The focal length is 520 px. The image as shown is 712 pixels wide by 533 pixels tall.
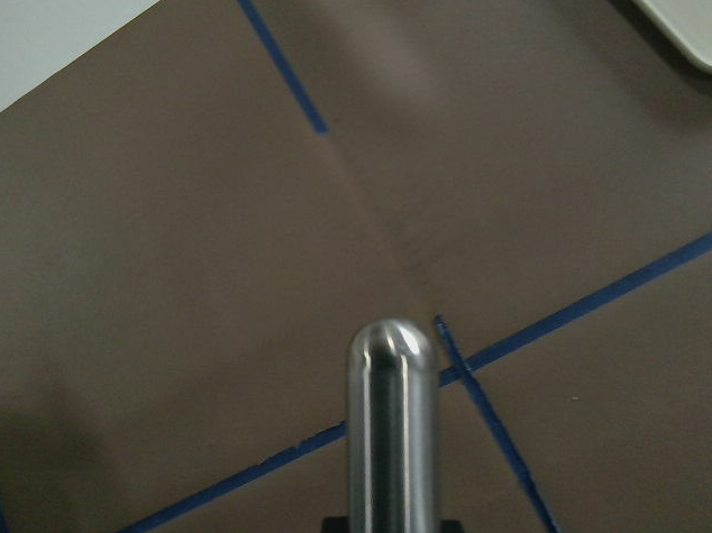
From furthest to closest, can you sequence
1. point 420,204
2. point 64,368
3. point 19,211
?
point 19,211 → point 64,368 → point 420,204

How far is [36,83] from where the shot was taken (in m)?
0.478

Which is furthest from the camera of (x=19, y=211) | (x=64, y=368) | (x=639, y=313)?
(x=19, y=211)

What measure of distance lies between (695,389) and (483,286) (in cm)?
14.3

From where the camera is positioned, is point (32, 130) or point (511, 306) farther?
point (32, 130)

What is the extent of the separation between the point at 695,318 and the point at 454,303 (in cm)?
15.0

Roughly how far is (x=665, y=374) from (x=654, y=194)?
0.116 meters

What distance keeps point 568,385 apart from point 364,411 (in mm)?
273

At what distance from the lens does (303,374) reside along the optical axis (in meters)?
0.383

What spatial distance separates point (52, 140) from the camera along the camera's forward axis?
46.7 cm

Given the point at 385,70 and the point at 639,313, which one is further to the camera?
the point at 385,70

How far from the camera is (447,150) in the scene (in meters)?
0.381

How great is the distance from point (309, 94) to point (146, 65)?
0.156 m

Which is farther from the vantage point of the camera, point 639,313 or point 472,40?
point 472,40

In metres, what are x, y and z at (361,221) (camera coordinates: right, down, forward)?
(0.004, -0.033, 0.389)

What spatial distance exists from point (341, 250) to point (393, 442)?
0.948 ft

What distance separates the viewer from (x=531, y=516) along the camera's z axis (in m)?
0.334

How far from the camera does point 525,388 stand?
346 mm

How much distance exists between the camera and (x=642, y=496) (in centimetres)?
32.1

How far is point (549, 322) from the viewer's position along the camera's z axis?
34.8 cm

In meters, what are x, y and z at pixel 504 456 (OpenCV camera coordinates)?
(0.098, 0.125, 0.343)

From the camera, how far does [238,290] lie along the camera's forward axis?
15.93 inches

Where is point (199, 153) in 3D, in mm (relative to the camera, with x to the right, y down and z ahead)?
(-128, -93, 429)
